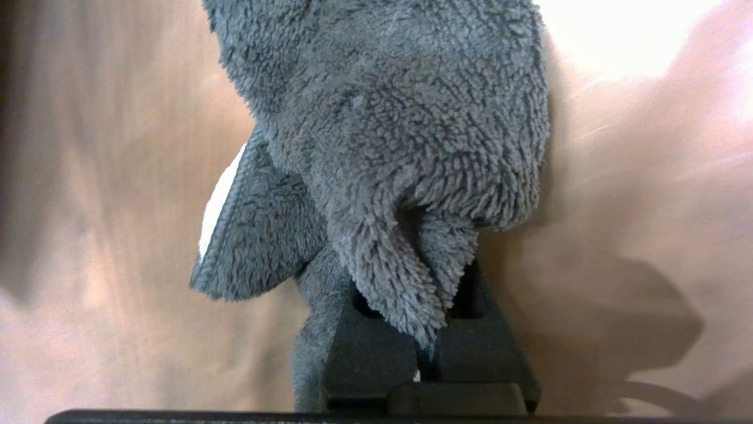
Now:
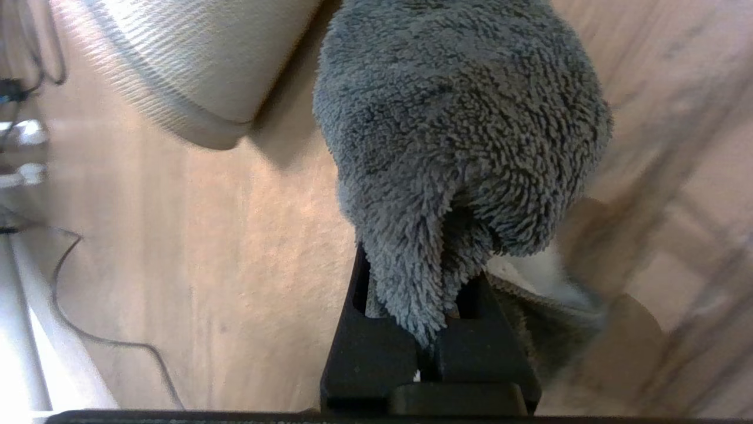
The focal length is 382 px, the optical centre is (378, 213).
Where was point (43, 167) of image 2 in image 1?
out of view
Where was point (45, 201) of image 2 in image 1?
out of view
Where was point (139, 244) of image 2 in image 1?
out of view
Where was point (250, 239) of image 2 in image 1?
out of view
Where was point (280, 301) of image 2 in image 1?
out of view
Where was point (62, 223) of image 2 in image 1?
out of view
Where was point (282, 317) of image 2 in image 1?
out of view
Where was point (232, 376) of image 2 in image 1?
out of view
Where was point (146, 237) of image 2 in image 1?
out of view
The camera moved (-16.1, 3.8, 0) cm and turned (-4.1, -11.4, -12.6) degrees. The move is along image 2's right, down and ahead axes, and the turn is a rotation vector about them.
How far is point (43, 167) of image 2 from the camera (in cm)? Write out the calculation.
Match in image 1: out of view, so can't triangulate
Depth ≈ 93.0 cm
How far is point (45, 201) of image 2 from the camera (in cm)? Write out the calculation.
Match in image 1: out of view, so can't triangulate
Depth ≈ 98.1 cm
